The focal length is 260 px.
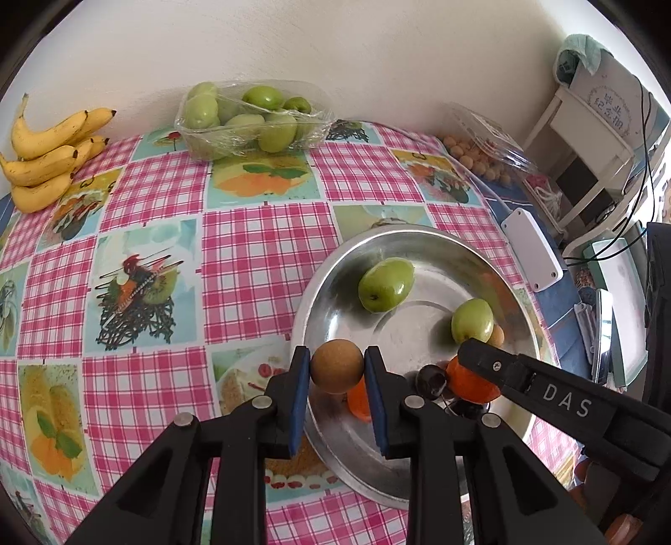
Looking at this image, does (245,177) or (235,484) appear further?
(245,177)

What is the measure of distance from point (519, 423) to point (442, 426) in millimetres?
188

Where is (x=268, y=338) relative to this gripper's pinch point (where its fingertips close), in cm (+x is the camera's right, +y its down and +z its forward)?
(-4.8, 0.2, 5.1)

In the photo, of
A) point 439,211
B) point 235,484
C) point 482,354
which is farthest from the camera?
point 439,211

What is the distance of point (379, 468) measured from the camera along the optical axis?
0.14m

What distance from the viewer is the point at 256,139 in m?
0.24

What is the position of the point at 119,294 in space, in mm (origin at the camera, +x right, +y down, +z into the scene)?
(-183, 5, 163)

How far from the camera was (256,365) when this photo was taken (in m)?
0.17

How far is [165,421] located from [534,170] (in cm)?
61.4

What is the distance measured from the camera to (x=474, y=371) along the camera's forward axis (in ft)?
0.42

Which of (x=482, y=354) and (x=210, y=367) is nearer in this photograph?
(x=482, y=354)

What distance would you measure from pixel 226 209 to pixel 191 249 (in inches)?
2.04

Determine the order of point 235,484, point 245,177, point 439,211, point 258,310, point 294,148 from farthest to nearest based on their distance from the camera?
point 439,211
point 294,148
point 245,177
point 258,310
point 235,484

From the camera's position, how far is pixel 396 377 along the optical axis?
9.1 cm

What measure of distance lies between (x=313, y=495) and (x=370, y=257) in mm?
190

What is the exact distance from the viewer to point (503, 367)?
0.356 feet

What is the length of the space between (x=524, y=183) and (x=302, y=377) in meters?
0.65

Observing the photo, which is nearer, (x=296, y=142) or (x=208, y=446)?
(x=208, y=446)

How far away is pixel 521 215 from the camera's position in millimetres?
286

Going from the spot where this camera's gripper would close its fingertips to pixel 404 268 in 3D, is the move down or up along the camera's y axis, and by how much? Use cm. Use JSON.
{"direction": "up", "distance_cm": 5.0}

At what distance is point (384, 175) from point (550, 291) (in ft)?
1.00

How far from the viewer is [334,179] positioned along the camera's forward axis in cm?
26.8

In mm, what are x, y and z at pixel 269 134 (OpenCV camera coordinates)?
(-71, -168, 240)

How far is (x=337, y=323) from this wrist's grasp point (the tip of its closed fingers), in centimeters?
6.5

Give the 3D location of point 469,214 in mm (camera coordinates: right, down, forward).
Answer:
(185, -100, 308)

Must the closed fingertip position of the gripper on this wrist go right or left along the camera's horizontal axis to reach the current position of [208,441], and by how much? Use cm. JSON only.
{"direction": "left", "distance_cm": 3.7}

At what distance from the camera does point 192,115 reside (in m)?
0.20
